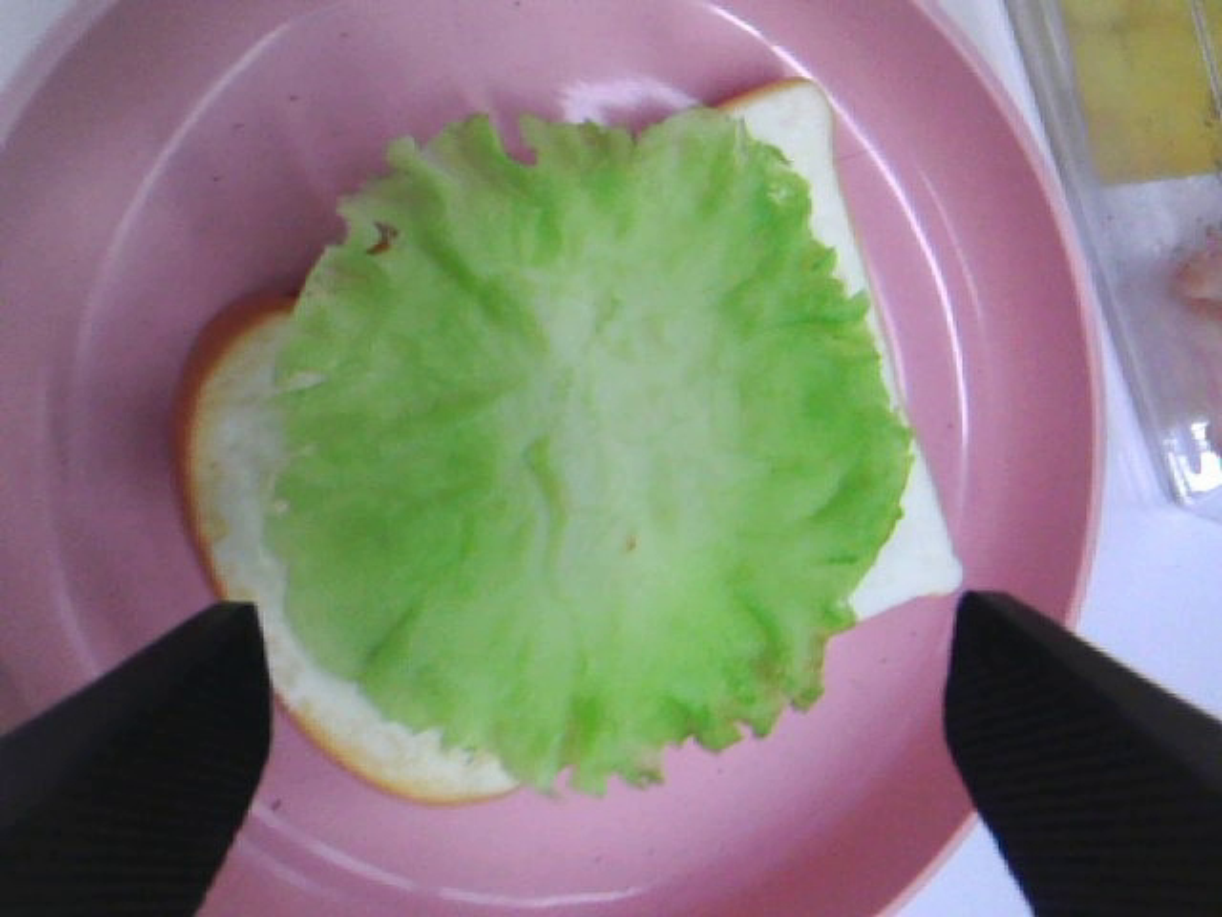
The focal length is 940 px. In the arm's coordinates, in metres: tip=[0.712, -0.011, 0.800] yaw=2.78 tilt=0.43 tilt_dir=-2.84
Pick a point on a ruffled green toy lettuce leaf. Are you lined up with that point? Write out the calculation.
Ruffled green toy lettuce leaf: pixel (592, 482)
Spot straight below the gripper: (521, 582)
Error right in the image ≈ 0.013 m
Error up in the image ≈ 0.017 m
Image right, in the arm's axes = (cos(yaw), sin(yaw)) = (cos(2.78), sin(2.78)) = (-0.935, 0.354)
Image up, in the arm's axes = (-sin(yaw), cos(yaw)) = (-0.354, -0.935)
Move = error right · image right + error up · image up = 0.013 · (-0.935, 0.354) + 0.017 · (-0.354, -0.935) = (-0.018, -0.011) m
New position = tip + move = (0.712, -0.011) + (-0.018, -0.011) = (0.694, -0.022) m
Length of the move = √((-0.018)² + (-0.011)²) = 0.021 m
Lined up (within 0.02 m)? 0.021 ≥ 0.02, so no
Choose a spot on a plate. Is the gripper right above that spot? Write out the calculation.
Plate: pixel (188, 138)
Spot straight below the gripper: (521, 582)
Error right in the image ≈ -0.049 m
Error up in the image ≈ 0.071 m
Image right, in the arm's axes = (cos(yaw), sin(yaw)) = (cos(2.78), sin(2.78)) = (-0.935, 0.354)
Image up, in the arm's axes = (-sin(yaw), cos(yaw)) = (-0.354, -0.935)
Move = error right · image right + error up · image up = -0.049 · (-0.935, 0.354) + 0.071 · (-0.354, -0.935) = (0.021, -0.084) m
New position = tip + move = (0.712, -0.011) + (0.021, -0.084) = (0.733, -0.095) m
Length of the move = √(0.021² + (-0.084)²) = 0.087 m
Lined up (within 0.02 m)? 0.087 ≥ 0.02, so no
